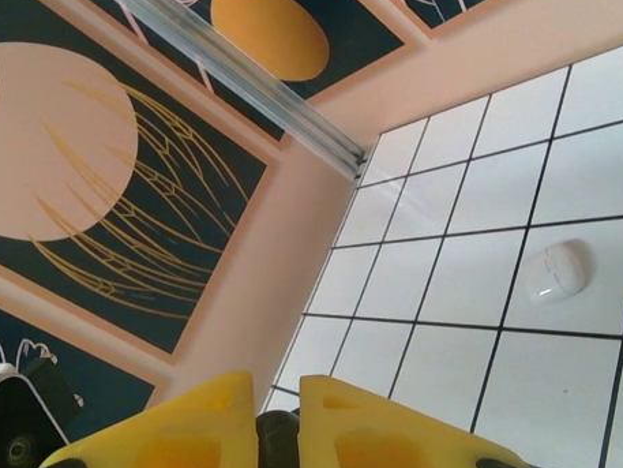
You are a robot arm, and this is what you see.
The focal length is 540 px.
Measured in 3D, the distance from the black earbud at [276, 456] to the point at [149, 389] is 63.6 centimetres.
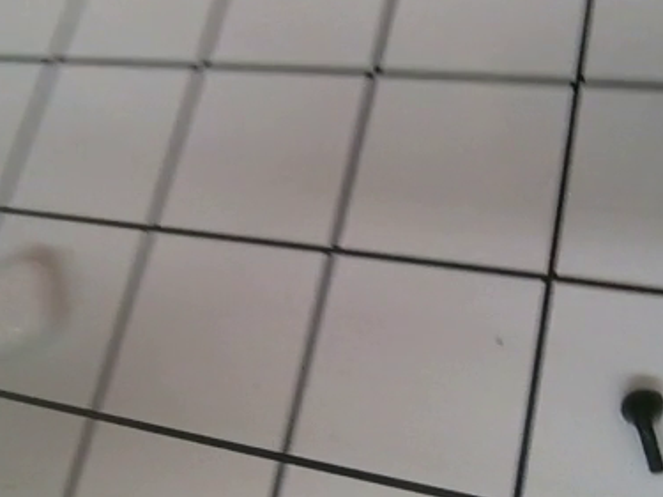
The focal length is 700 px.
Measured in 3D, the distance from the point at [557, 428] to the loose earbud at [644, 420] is 3.3 centimetres.
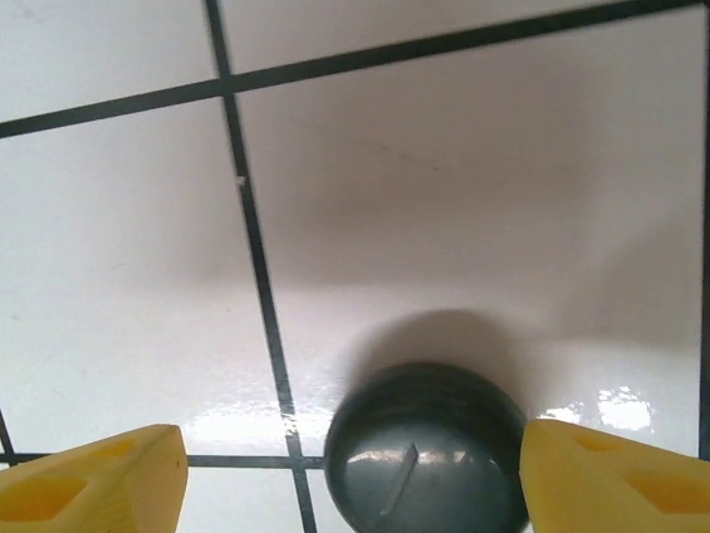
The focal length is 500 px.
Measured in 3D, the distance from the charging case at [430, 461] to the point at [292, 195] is 6.9 centimetres.
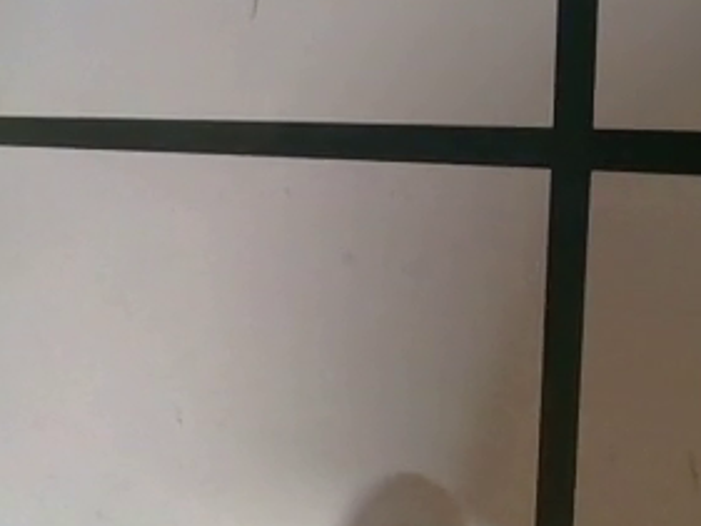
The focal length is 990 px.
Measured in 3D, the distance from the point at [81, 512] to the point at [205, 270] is 4.2 centimetres.
